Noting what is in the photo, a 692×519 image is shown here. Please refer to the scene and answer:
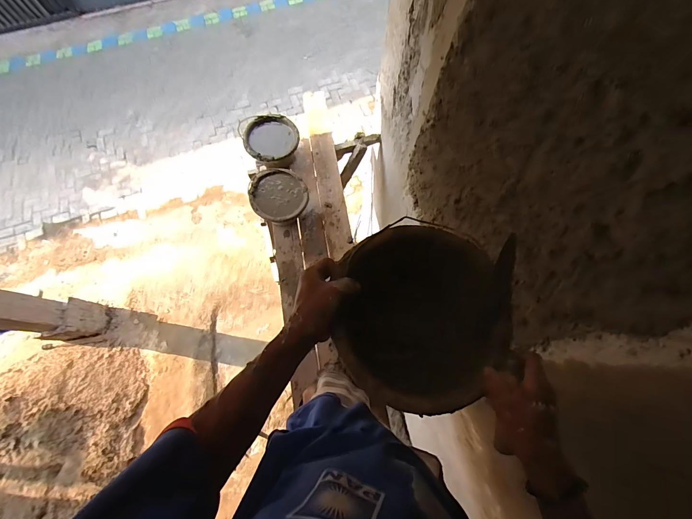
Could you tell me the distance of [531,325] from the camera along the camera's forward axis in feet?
2.53

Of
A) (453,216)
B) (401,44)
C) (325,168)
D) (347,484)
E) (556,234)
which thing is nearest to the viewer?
(347,484)

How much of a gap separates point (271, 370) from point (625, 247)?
1.750 ft

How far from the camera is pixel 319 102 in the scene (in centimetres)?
174.5

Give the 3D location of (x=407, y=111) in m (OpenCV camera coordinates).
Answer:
(0.251, -0.598, 1.311)

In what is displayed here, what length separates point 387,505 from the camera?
26.8 cm

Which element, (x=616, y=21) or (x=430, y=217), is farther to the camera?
(x=430, y=217)

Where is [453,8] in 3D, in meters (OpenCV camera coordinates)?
(0.267, -0.621, 0.805)

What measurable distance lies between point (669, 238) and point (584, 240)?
143mm

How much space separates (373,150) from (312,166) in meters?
0.47

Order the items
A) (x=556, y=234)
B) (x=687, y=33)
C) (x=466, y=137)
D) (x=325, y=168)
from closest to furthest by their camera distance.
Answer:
(x=687, y=33)
(x=556, y=234)
(x=466, y=137)
(x=325, y=168)

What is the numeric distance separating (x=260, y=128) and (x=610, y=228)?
53.77 inches

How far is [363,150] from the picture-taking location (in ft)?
5.60

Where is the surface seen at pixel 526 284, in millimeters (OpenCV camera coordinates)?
(413, 57, 740)

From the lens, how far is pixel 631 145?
1.474 feet

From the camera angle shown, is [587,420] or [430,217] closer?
[587,420]

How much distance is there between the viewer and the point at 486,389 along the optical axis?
406mm

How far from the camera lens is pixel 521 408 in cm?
37.0

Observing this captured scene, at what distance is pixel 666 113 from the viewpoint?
400 millimetres

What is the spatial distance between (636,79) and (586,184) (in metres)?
0.16

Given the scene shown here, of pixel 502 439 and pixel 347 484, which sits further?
pixel 502 439

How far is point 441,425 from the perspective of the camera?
1.73 metres

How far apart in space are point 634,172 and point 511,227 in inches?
12.69
